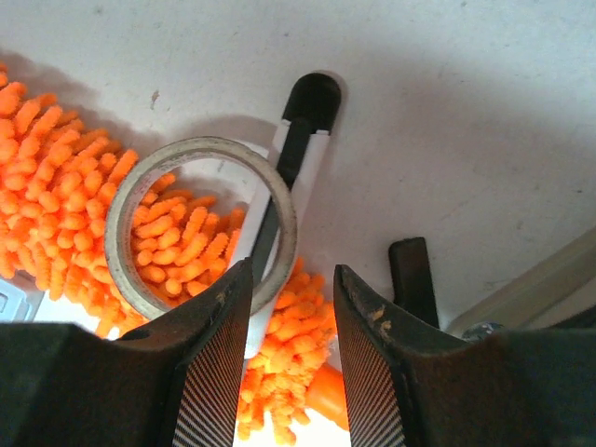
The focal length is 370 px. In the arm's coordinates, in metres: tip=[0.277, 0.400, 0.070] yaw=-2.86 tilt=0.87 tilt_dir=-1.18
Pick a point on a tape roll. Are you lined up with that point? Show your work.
Tape roll: pixel (172, 155)
Where the gripper would land if lowered vertically: (305, 258)
Offset right in the image ≈ -0.064 m
Offset up in the image ≈ 0.052 m
Image right, in the arm's axes = (cos(yaw), sin(yaw)) = (cos(-2.86), sin(-2.86)) = (-0.961, -0.278)
Image up, in the arm's axes = (-sin(yaw), cos(yaw)) = (0.278, -0.961)
Move = offset right × image right + offset up × image up = -0.064 × (-0.961, -0.278) + 0.052 × (0.278, -0.961) = (0.076, -0.032) m
Target = tip + move = (0.277, 0.400) + (0.076, -0.032) = (0.353, 0.368) m
Length of the move = √(0.076² + (-0.032)²) = 0.082 m
Lined up (within 0.02 m)? 0.082 ≥ 0.02, so no
